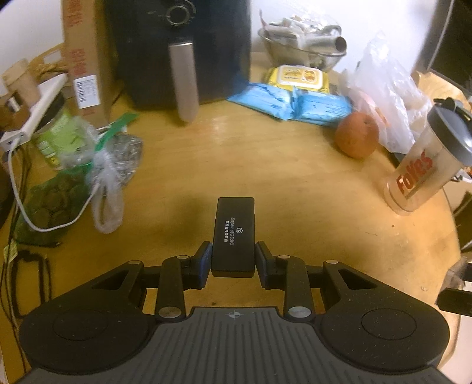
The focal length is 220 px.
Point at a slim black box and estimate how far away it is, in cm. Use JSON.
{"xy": [235, 233], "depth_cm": 14.5}
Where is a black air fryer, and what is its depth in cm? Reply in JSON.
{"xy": [180, 50], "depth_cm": 24.0}
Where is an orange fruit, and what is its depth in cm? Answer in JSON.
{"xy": [357, 135], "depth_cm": 29.6}
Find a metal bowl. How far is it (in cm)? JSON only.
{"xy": [301, 44], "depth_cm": 34.7}
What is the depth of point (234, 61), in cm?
34.1
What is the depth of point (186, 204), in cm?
28.5
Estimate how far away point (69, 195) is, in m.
0.252
